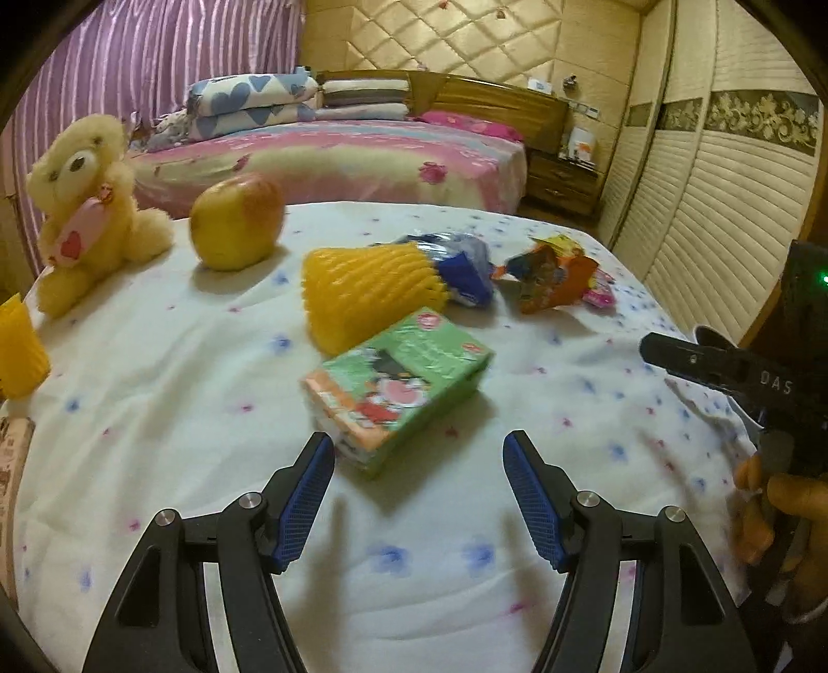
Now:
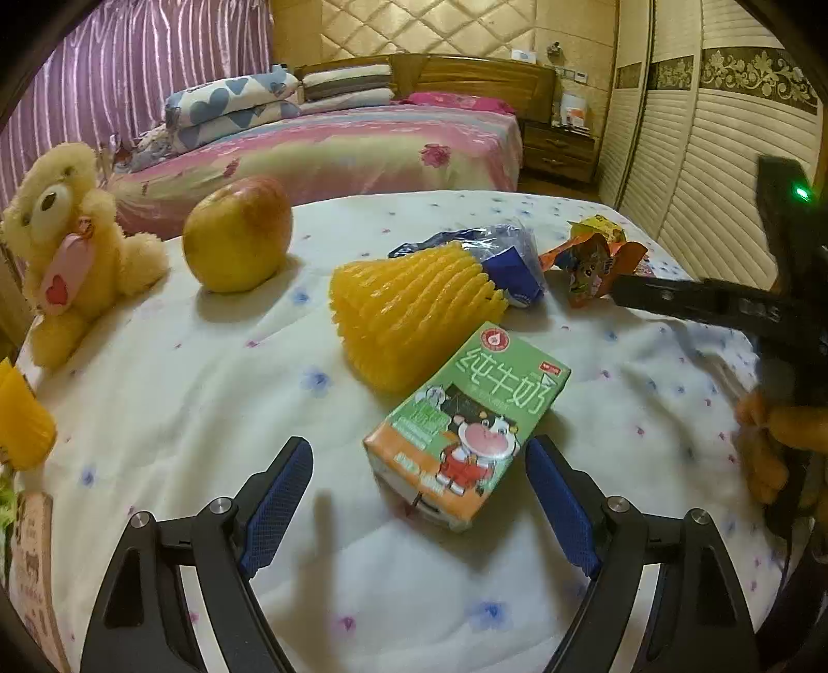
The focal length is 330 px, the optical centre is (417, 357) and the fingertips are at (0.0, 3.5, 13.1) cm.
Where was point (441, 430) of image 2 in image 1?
[364, 381]
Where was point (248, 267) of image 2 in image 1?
[240, 250]
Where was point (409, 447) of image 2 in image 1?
[335, 388]
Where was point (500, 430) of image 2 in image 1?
[414, 387]
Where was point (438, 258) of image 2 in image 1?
[390, 251]
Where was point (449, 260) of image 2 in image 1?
[400, 253]
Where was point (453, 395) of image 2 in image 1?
[381, 356]
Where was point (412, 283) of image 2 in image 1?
[361, 267]
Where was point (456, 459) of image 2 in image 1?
[371, 402]
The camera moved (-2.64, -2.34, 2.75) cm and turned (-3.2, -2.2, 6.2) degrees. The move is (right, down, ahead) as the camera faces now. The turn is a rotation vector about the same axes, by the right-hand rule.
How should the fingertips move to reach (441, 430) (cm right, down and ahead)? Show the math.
In image 1: (364, 381)
Lens distortion: small
With the camera's turn undone = (364, 381) rotated by (3.2, 2.2, -6.2) degrees = (379, 367)
Parallax in y = 367 - 430 = -63 px
Pixels from centre = 367 - 357 = 10 px
Depth = (focal length * move down - pixels from centre * move ahead) / parallax = (330 * (-2.34) - 10 * 2.75) / (-63) = (-772.2 - 27.5) / (-63) = -799.7 / (-63) = 12.7 cm
Right of the camera = (x - centre x) * depth / focal length = (441 - 417) * 12.7 / 330 = 0.9 cm
Down from the camera = (y - centre y) * depth / focal length = (430 - 357) * 12.7 / 330 = 2.8 cm
From the fingertips = (right, down, depth) - fingertips = (0.9, 2.8, 12.7) - (0.0, 3.5, 13.1) = (0.9, -0.7, -0.4) cm
Would the fingertips close on that exact spot? yes
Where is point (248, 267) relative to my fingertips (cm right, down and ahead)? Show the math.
In image 1: (240, 250)
Lens distortion: too large to triangulate
Depth by eye ≈ 21.7 cm
Right of the camera ≈ -12.7 cm
Down from the camera ≈ -6.7 cm
From the fingertips = (right, down, depth) - fingertips = (-12.7, -6.7, 21.7) - (0.0, 3.5, 13.1) = (-12.7, -10.2, 8.6) cm
Would the fingertips close on that exact spot? no
